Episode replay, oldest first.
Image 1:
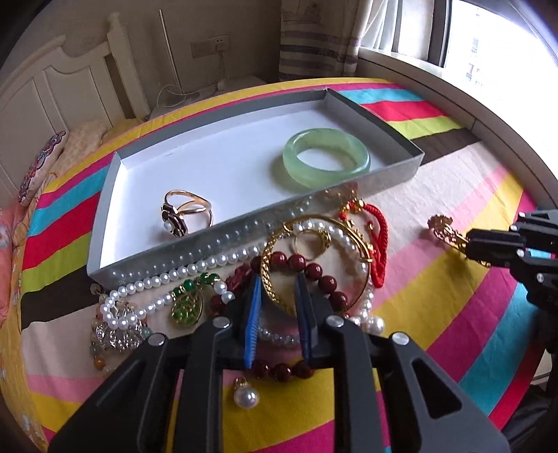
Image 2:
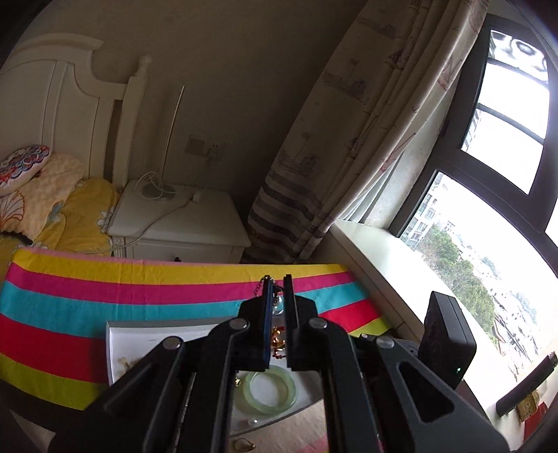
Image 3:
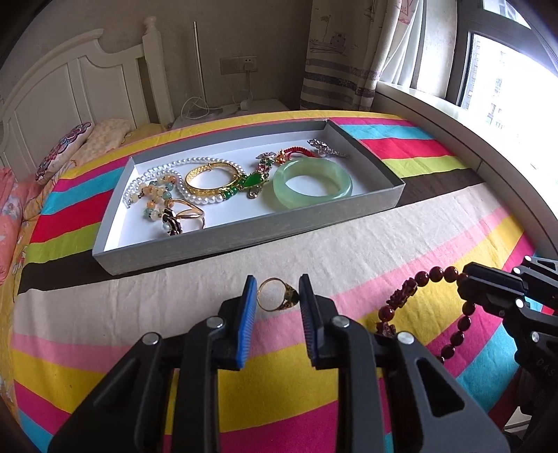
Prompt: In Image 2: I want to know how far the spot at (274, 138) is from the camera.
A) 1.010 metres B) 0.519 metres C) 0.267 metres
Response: A)

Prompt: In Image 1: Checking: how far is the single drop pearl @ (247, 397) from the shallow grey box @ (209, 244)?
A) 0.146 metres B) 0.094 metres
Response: B)

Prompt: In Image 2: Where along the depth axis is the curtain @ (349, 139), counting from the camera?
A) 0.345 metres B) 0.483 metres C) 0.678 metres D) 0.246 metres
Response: C)

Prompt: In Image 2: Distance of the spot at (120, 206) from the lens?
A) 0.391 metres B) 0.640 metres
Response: B)

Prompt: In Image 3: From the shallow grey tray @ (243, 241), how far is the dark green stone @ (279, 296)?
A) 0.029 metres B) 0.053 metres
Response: B)

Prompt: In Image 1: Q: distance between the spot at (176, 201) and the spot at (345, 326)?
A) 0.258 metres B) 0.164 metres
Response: B)

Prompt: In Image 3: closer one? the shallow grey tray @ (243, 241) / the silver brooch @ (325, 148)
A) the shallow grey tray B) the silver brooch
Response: A)

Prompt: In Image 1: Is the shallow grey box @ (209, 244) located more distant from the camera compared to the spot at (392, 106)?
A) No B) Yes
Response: A)

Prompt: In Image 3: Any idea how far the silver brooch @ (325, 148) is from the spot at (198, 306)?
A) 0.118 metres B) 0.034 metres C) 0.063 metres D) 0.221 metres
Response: D)

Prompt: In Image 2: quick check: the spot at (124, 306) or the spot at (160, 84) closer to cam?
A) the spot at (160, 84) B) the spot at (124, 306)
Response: B)

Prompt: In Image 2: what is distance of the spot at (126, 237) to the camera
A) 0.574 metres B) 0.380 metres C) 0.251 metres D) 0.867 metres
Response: A)

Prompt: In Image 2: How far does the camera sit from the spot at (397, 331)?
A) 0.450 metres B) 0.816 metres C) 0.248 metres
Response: A)

